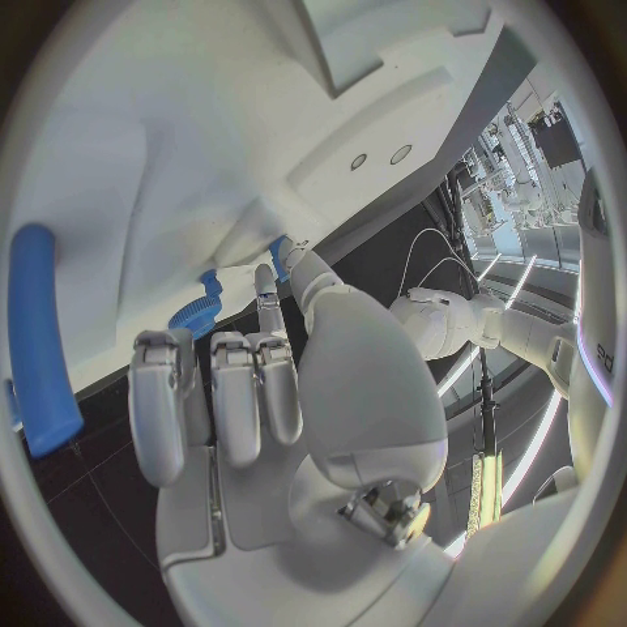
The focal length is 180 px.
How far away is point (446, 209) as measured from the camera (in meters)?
0.494

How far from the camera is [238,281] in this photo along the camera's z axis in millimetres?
188

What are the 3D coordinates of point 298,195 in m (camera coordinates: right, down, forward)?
(-0.006, -0.062, 0.106)

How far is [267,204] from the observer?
0.307ft

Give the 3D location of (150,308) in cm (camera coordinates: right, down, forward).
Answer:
(-11.6, -0.3, 10.0)

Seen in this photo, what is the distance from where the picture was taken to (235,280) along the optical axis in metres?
0.179

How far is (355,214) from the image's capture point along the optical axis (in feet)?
0.759

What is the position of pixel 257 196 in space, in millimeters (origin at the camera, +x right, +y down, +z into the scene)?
(-27, -52, 87)

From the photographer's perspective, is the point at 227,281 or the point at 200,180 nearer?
the point at 200,180

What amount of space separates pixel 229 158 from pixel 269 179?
2.9cm

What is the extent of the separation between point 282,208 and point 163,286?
0.295 feet

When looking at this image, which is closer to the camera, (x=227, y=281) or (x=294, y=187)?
(x=294, y=187)

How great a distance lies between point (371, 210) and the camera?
0.866ft

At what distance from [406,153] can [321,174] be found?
0.294ft

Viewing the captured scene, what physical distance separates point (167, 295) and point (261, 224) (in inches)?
3.21

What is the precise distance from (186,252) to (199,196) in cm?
3.6

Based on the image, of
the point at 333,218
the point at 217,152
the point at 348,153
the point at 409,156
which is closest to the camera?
the point at 217,152

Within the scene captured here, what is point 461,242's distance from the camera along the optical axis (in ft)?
1.568

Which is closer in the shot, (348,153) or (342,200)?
(348,153)

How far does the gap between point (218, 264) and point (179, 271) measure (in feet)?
0.091

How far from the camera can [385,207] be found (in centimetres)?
29.2

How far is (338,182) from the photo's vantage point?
10.9 cm

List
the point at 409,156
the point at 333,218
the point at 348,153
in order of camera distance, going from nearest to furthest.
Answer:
the point at 348,153, the point at 409,156, the point at 333,218
